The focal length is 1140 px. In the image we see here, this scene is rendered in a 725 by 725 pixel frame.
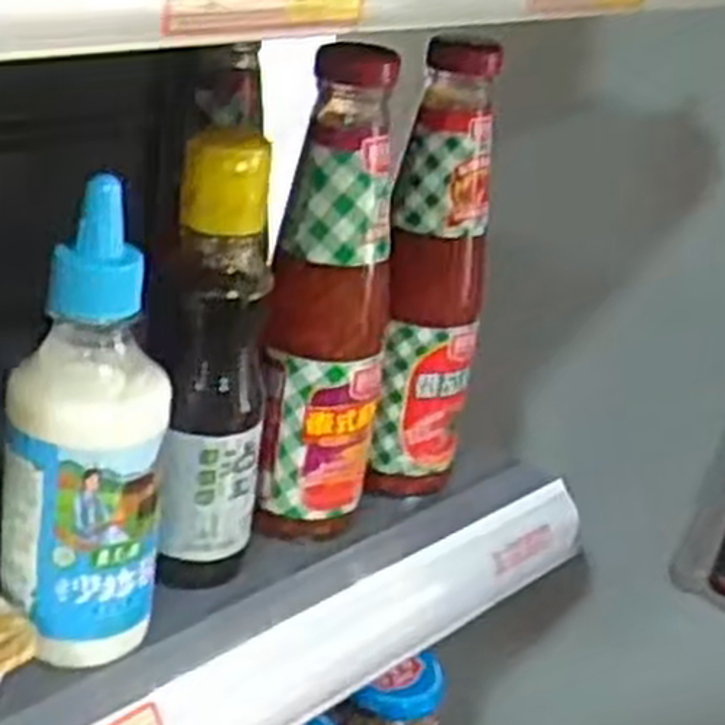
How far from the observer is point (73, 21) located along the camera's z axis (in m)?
0.252

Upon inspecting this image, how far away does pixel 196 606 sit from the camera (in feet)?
1.505

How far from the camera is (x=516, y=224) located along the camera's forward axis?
2.666 feet

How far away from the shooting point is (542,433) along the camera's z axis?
2.686ft

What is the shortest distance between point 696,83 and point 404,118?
263 millimetres

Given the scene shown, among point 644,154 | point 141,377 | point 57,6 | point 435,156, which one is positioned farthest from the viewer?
point 644,154

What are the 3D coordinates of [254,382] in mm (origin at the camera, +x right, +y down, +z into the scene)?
(-43, 8, 447)

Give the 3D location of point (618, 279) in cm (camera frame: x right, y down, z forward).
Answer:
(16.1, -5.3, 75.6)

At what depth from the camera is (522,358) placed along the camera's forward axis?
0.821 metres

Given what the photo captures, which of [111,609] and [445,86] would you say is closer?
[111,609]

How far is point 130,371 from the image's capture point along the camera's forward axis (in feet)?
1.283

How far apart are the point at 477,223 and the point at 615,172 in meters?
0.265

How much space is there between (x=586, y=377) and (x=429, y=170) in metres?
0.324

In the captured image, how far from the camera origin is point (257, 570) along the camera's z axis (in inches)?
19.18

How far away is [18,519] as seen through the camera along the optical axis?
0.391 meters

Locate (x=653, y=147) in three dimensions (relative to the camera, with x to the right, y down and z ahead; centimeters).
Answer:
(17.5, -13.2, 72.4)

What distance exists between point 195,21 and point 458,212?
24.8cm

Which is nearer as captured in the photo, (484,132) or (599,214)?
(484,132)

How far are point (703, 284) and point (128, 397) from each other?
1.380ft

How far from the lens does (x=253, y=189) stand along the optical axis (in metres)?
0.410

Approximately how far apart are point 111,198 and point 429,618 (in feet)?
0.836

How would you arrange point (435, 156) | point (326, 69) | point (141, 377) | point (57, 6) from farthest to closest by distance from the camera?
point (435, 156)
point (326, 69)
point (141, 377)
point (57, 6)

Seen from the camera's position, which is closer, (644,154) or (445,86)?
(445,86)
